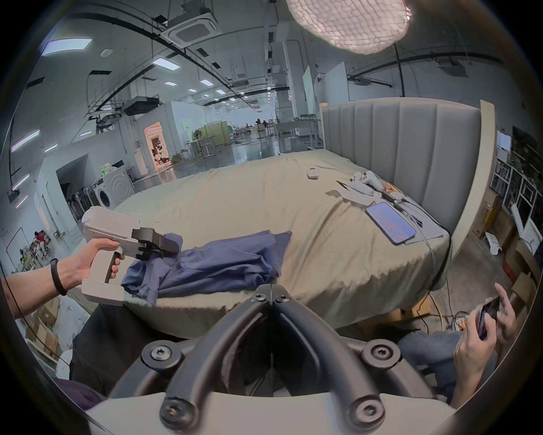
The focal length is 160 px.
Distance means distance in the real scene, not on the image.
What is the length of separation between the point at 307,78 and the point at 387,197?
14.383ft

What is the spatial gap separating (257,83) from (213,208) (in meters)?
7.645

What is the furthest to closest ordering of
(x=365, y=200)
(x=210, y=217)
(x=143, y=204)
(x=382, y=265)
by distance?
(x=143, y=204) > (x=210, y=217) > (x=365, y=200) > (x=382, y=265)

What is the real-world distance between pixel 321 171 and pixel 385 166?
1.013 ft

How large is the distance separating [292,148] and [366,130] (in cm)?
366.9

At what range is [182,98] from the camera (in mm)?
5249

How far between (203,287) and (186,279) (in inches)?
1.72

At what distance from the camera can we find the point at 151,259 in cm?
31.8

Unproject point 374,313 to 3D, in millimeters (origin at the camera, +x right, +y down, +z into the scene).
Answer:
(240, 222, 281)

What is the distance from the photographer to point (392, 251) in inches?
11.45

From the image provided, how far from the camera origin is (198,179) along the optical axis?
40.14 inches

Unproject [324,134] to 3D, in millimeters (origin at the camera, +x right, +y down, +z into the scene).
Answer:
(407, -642, 1100)

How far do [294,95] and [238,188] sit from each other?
5778mm

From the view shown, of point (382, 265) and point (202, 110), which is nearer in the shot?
point (382, 265)

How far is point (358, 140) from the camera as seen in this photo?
26.96 inches

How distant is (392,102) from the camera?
0.374 m

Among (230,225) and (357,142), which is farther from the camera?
(357,142)

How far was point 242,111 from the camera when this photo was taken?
594.4 centimetres

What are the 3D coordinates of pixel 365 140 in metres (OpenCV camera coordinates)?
(0.449, -0.366, 0.626)

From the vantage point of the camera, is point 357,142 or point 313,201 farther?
point 357,142

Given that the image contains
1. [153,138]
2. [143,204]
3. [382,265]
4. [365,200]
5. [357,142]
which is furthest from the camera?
[153,138]

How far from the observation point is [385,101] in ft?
1.341

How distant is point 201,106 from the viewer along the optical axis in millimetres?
5804
